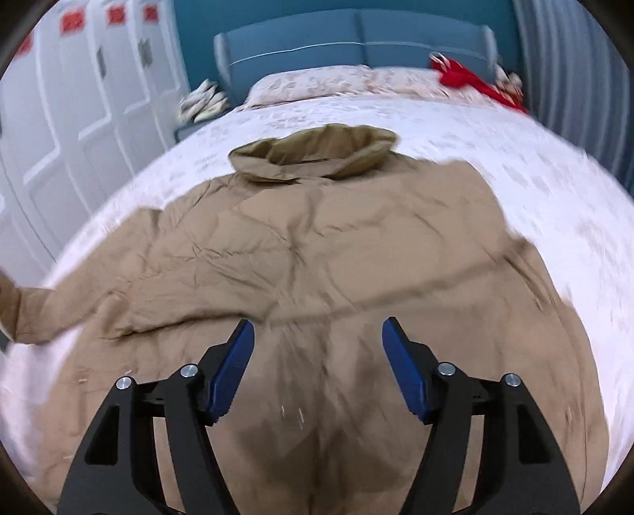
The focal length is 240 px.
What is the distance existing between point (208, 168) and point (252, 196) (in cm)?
29.9

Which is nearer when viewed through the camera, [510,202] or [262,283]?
[262,283]

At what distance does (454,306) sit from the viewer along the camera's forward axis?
147mm

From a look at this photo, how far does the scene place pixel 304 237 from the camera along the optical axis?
0.734ft

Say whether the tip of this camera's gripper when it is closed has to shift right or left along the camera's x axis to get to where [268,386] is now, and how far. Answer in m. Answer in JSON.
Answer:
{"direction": "left", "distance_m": 0.029}

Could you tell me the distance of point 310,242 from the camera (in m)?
0.22

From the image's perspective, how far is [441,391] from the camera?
0.207 ft

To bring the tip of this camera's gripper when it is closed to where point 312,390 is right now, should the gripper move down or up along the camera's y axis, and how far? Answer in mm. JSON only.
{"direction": "down", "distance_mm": 37}

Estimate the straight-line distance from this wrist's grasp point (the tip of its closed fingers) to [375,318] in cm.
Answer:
4.4

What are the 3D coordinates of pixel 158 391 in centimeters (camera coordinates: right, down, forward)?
(-5.4, 4.6, 6.1)

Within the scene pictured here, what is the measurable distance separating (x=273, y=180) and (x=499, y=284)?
0.28 meters

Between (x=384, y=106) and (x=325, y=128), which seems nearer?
(x=325, y=128)

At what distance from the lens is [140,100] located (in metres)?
1.01

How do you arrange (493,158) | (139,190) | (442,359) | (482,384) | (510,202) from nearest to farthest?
(482,384), (442,359), (510,202), (493,158), (139,190)

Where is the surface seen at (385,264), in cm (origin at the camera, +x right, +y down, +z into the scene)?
(5.4, 0.6, 18.8)

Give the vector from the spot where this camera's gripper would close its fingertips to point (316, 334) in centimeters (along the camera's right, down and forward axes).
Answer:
(-0.2, 1.2, 2.0)

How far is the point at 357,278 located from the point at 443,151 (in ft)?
1.32

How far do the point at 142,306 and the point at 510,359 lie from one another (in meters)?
0.30

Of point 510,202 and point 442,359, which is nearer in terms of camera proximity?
point 442,359

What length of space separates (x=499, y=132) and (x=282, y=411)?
902 mm

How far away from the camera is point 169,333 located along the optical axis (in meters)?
0.16

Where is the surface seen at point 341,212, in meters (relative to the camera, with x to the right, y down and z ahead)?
(0.025, -0.046, 0.244)

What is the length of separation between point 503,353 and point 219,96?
73.11 inches

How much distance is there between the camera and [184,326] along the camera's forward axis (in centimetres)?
16.2

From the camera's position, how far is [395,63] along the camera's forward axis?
107.8 centimetres

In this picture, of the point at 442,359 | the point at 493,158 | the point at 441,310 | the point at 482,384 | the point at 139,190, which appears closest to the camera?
the point at 482,384

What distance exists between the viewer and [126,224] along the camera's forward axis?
12.23 inches
